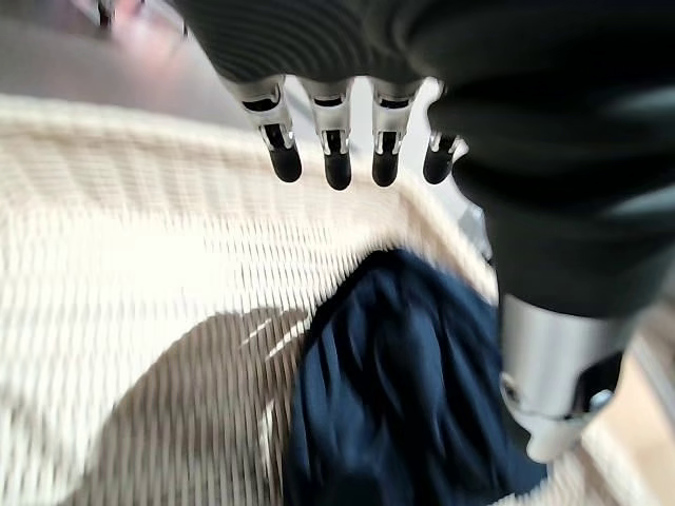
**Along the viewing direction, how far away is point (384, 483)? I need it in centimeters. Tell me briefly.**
Point (384, 483) sits about 16.6 cm away.

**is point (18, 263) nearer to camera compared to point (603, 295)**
no

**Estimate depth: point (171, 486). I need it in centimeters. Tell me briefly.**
Depth: 17.2 cm.

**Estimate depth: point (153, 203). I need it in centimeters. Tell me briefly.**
Roughly 24.7 cm from the viewpoint.

